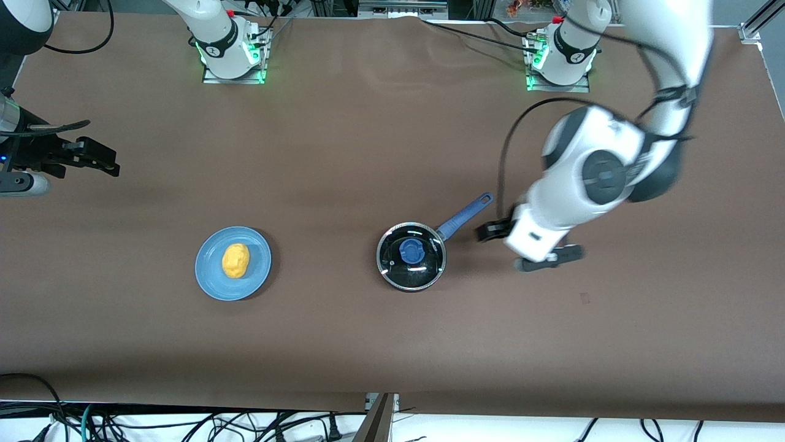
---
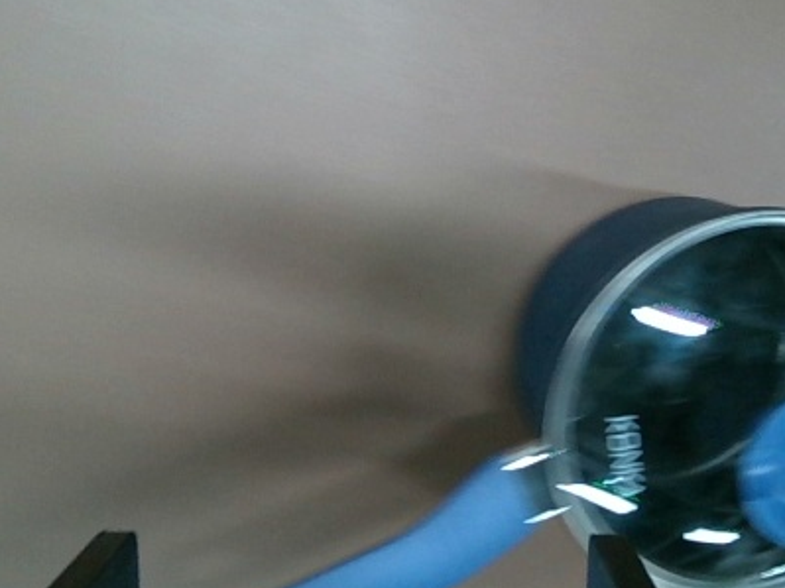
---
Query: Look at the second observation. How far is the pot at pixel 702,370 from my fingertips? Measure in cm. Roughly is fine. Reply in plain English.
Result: My estimate: 19 centimetres.
